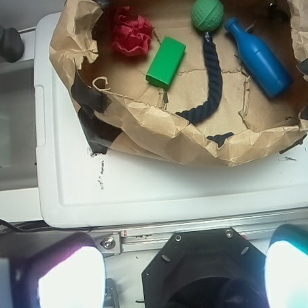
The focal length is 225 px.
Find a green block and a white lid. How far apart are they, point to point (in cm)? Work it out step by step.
Green block: at (166, 62), depth ~ 27.7 cm
White lid: at (196, 194), depth ~ 29.1 cm
Gap in the image plane ~ 17.1 cm
Depth gap = 29.1 - 27.7 = 1.4 cm
Total distance = sqrt(gap in the image plane**2 + depth gap**2) = sqrt(17.1**2 + 1.4**2) = 17.2 cm
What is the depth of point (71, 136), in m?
0.30
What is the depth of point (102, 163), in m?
0.29
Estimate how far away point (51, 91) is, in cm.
30.0
